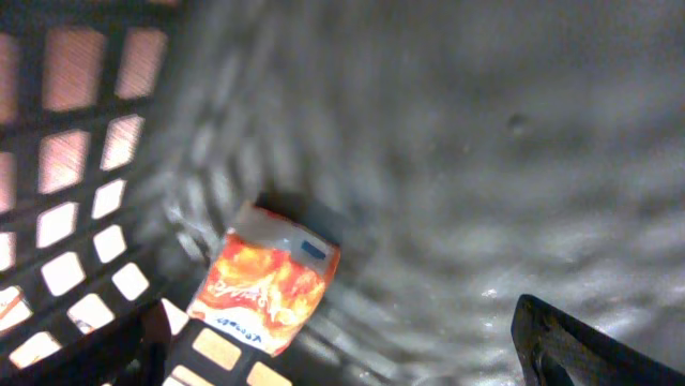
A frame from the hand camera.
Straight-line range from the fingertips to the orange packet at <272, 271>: 6.7 cm.
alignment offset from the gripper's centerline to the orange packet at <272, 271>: 3.1 cm to the left, 2.7 cm down.
